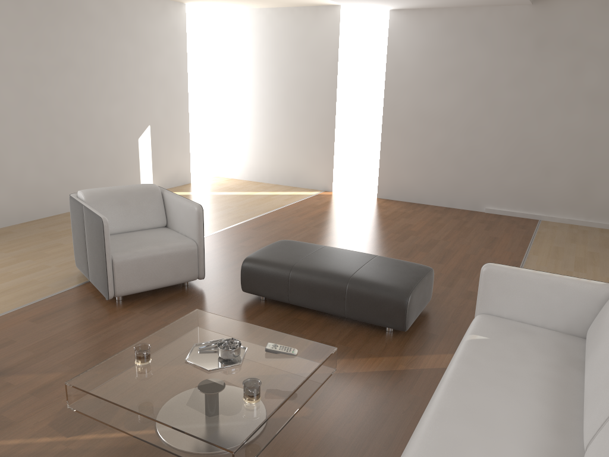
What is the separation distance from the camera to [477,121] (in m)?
6.69

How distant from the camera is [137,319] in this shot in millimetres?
3591

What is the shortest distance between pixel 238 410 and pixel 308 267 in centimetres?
164

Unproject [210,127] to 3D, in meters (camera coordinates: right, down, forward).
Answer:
(-1.54, -1.65, 8.65)

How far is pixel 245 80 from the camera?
26.7 ft

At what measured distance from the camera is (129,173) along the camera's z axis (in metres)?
7.05

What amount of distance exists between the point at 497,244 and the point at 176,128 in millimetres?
4765

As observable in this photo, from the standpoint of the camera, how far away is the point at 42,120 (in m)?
5.81

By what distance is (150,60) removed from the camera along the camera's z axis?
707 centimetres

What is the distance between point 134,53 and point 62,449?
564cm

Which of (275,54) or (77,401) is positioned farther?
(275,54)

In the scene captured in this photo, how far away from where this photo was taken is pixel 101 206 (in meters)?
4.15

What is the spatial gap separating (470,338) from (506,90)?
471 cm

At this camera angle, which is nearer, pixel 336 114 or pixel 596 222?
pixel 596 222

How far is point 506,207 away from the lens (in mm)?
6763

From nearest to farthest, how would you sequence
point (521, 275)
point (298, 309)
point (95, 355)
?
1. point (521, 275)
2. point (95, 355)
3. point (298, 309)

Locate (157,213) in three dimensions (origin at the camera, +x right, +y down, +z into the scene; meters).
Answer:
(-1.23, -0.13, 4.42)

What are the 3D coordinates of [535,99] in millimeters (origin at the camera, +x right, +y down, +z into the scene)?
(2770, -1551, 6322)

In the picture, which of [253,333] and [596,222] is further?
[596,222]

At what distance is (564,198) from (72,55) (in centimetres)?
604

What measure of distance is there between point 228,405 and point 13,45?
492 cm

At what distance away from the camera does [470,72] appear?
6.60 m

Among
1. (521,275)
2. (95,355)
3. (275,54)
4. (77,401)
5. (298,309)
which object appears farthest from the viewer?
(275,54)
